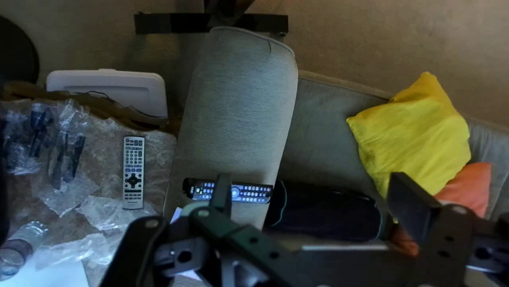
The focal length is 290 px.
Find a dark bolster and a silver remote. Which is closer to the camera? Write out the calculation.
Dark bolster: at (329, 211), depth ≈ 92.5 cm
Silver remote: at (133, 173), depth ≈ 76.1 cm
Comparison: 76.1 < 92.5
Closer to the camera: silver remote
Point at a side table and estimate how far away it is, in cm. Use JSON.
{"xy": [157, 160], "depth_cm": 79.0}
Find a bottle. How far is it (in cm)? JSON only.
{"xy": [20, 248], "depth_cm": 64.3}
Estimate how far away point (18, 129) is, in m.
0.66
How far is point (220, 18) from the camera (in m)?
0.96
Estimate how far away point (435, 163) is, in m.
0.98
